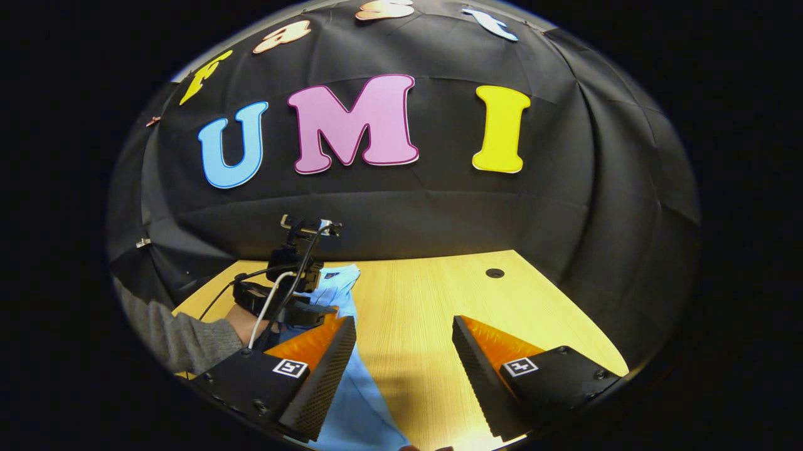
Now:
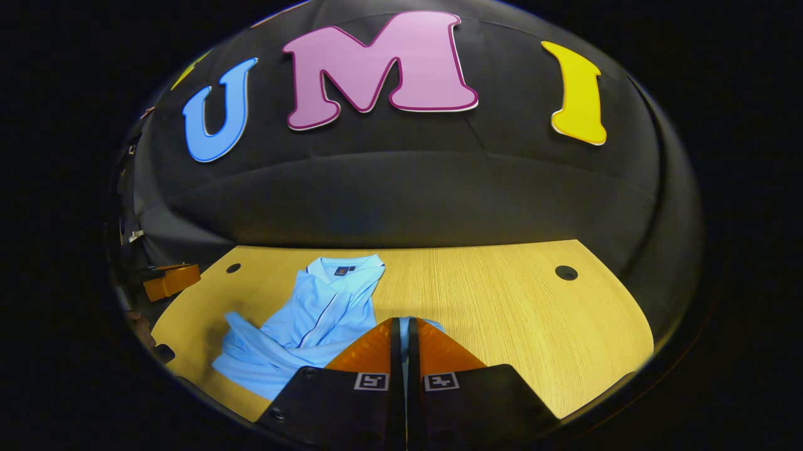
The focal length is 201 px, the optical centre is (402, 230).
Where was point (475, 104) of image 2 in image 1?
[416, 158]
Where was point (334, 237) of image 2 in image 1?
[323, 251]
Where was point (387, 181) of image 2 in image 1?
[360, 211]
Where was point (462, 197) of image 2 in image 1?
[411, 221]
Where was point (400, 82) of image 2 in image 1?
[369, 143]
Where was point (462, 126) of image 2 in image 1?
[408, 173]
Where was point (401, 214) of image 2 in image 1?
[370, 234]
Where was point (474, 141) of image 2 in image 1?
[416, 183]
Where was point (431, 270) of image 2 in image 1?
[392, 272]
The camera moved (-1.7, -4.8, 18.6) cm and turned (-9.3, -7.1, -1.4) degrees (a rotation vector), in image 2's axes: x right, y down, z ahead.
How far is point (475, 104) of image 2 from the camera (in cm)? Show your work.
Match in image 1: (416, 158)
Lens distortion: too large to triangulate
Depth by eye ~ 25.2 cm
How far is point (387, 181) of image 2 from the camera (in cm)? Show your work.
Match in image 1: (360, 211)
Lens distortion: too large to triangulate
Depth by eye ~ 35.8 cm
